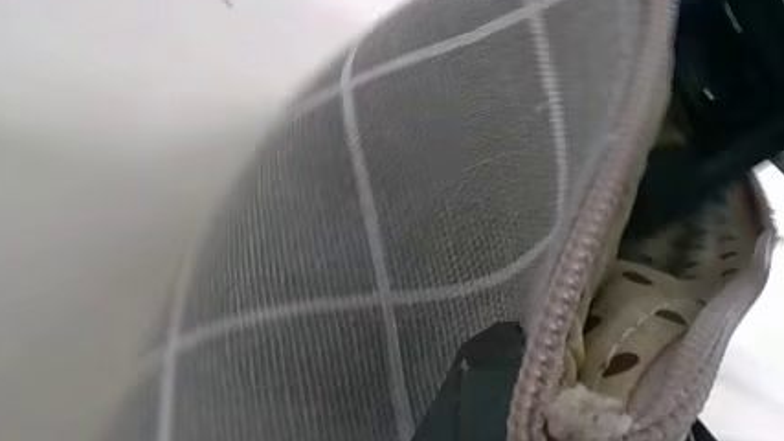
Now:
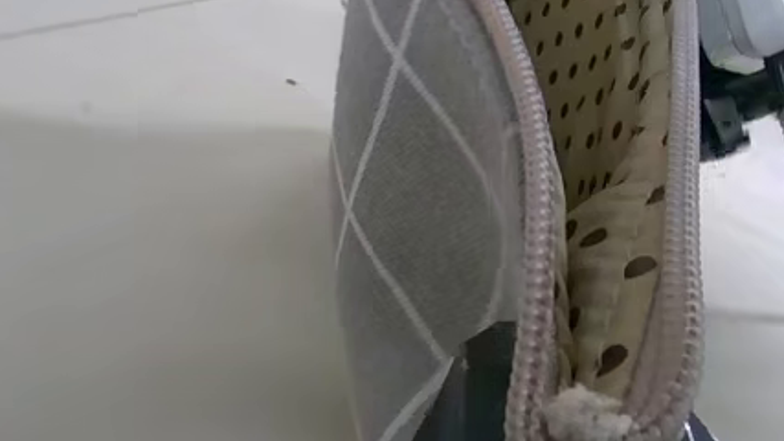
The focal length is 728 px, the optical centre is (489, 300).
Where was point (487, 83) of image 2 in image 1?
moved
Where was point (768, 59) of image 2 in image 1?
moved
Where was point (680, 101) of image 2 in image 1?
moved
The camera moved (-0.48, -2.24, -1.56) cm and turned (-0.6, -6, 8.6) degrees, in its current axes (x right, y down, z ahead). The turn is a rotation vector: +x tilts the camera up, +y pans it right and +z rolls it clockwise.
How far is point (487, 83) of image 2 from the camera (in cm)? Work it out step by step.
Match in image 1: it moved, so can't triangulate
Depth ≈ 9.7 cm
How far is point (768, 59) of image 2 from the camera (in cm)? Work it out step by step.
Match in image 1: it moved, so can't triangulate
Depth ≈ 25.0 cm
